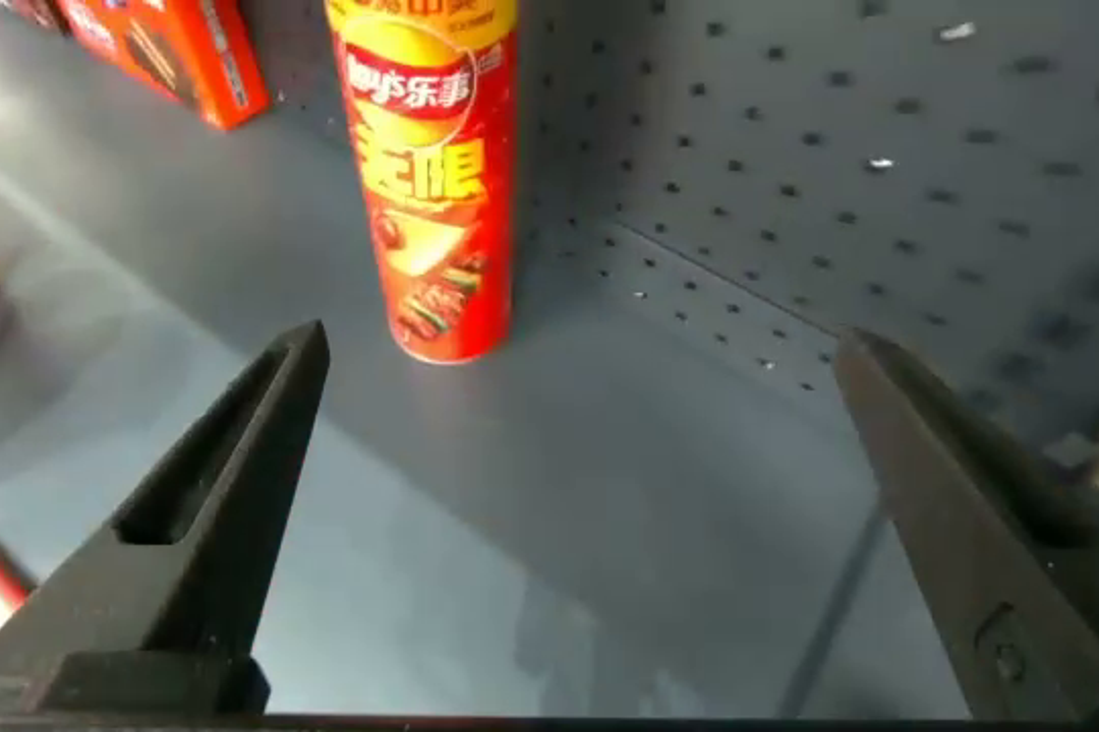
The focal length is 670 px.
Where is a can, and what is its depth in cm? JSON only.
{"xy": [426, 51], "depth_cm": 21.8}
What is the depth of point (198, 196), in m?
0.425
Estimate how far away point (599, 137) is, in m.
0.321
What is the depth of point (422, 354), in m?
0.364
